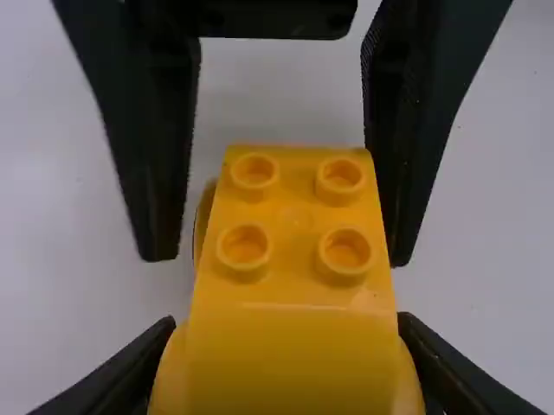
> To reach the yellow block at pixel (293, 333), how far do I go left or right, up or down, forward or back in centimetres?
right 0.1; up 3.4; back 3.3
